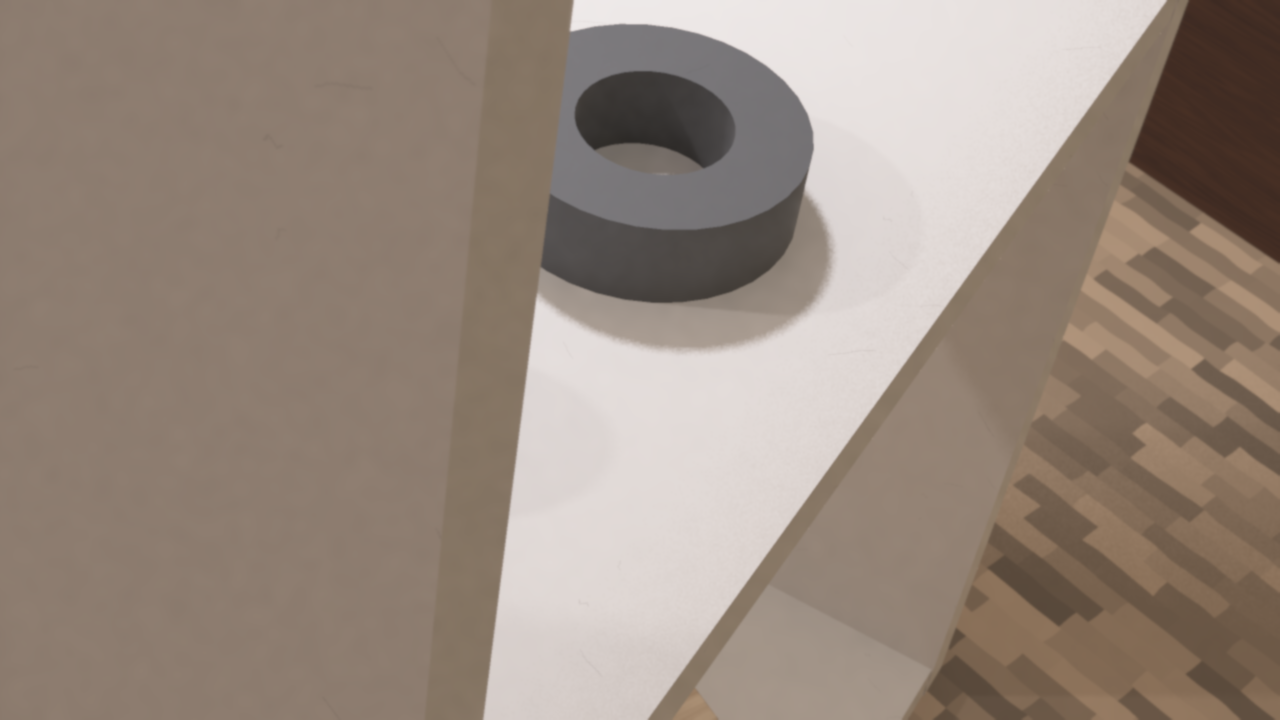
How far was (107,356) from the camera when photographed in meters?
0.229

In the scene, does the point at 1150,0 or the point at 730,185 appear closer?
the point at 730,185

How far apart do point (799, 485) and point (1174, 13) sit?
20.5cm

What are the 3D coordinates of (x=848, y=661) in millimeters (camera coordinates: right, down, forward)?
(69, 100, 718)

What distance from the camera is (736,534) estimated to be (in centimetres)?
37.8

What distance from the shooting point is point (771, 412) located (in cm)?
40.0

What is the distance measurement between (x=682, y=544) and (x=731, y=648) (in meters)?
0.347

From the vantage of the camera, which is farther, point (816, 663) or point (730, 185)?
point (816, 663)

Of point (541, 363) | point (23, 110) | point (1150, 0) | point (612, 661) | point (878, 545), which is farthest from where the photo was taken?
point (878, 545)

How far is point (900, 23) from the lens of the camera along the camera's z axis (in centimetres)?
49.2

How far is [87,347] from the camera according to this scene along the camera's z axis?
23.0 centimetres

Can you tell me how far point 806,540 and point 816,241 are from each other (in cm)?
29.0

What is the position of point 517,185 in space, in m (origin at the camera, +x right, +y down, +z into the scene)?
(-0.011, -0.016, 0.194)

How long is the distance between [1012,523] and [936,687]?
8.4 cm

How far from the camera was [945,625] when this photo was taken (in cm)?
70.3

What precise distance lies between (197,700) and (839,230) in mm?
210

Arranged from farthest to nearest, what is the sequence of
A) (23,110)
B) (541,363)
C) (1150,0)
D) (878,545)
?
(878,545), (1150,0), (541,363), (23,110)

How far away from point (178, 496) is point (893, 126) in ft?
0.847

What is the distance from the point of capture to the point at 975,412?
0.641m

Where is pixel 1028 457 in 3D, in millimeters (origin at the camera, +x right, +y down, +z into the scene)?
(146, 37, 814)

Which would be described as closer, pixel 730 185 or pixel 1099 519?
pixel 730 185

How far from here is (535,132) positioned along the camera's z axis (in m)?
0.192

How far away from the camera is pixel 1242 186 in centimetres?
216.5
